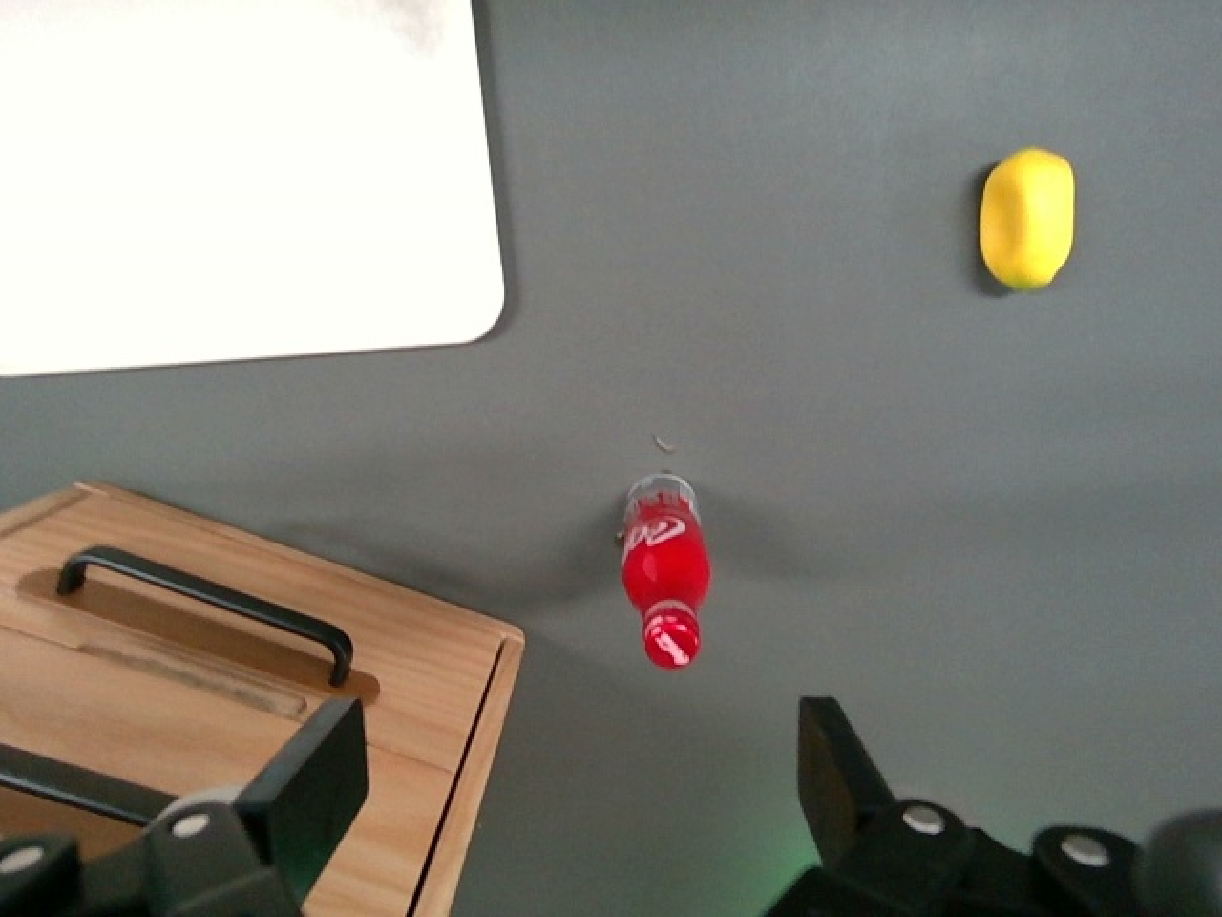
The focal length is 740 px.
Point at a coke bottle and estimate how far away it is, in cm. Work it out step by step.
Pixel: (665, 566)
Edges: (621, 571), (711, 571)
Apparent size = 711 - 621 = 90 px
Actual size ≈ 5.1 cm
Depth = focal length · actual size / apparent size = 740 · 5.1 / 90 = 41.9 cm
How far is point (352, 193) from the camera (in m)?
0.465
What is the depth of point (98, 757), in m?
0.329
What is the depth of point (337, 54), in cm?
44.0
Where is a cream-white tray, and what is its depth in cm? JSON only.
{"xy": [230, 172], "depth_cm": 46.1}
